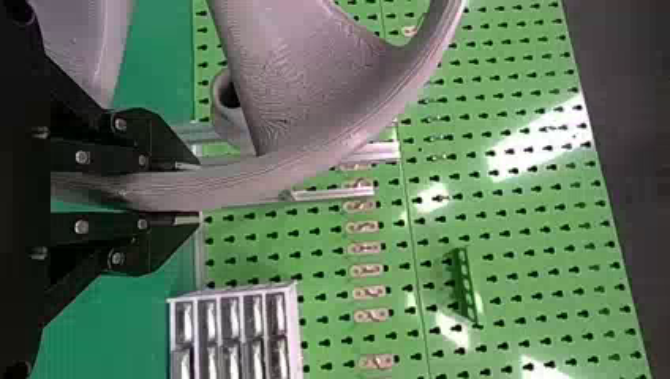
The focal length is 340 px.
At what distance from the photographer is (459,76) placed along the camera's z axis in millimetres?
877

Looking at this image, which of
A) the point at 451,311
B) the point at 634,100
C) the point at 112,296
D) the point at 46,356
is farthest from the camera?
the point at 634,100

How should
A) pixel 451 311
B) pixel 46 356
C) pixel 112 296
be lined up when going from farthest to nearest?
pixel 451 311, pixel 112 296, pixel 46 356

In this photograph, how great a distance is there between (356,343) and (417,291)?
18.1 centimetres

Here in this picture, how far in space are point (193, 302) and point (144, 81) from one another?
41.8 centimetres

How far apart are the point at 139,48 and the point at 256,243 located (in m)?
0.46

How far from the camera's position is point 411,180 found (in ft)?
2.74

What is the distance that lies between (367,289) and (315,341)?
163mm

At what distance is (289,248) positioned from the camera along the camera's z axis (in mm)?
792

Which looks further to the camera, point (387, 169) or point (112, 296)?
point (387, 169)

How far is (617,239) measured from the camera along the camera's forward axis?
0.81 meters

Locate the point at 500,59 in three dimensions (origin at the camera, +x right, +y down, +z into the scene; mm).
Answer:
(429, -351, 889)

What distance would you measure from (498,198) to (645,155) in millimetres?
488

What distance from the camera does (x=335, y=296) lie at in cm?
77.4

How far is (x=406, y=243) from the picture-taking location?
2.638ft

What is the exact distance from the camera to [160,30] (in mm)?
700

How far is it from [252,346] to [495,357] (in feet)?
1.76

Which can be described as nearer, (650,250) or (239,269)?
(239,269)

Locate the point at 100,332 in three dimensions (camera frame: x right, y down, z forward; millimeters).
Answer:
(-309, 183, 442)

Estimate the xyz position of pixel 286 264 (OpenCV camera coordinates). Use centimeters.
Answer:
(-11.4, 16.5, 78.5)

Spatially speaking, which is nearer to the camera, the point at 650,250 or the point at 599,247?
the point at 599,247

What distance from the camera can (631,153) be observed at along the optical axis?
0.93 meters

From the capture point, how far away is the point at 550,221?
2.677 feet
